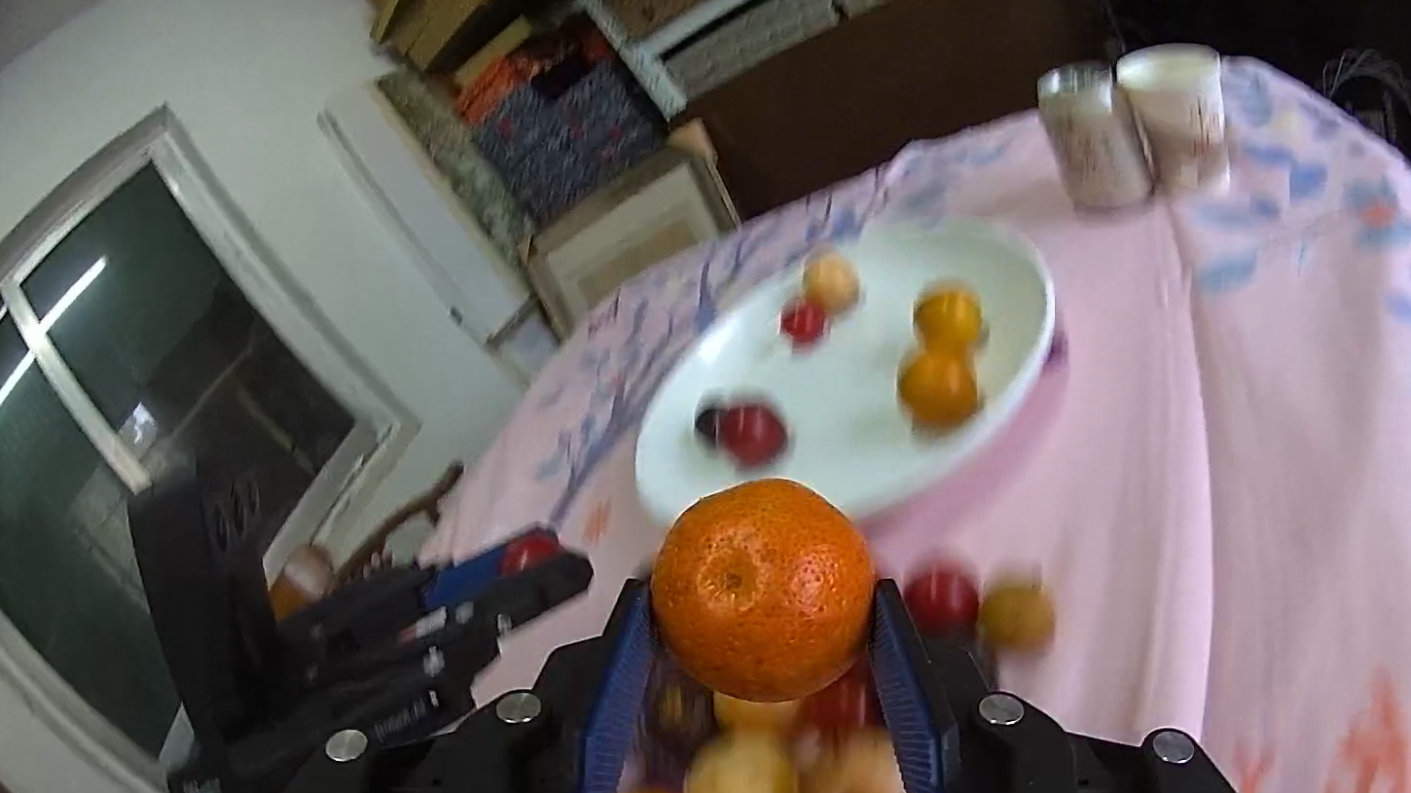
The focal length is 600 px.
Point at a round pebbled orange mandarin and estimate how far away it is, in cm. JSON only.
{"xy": [762, 589], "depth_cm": 10.3}
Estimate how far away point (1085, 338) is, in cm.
27.3
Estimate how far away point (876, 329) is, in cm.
37.3
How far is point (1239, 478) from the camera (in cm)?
17.2
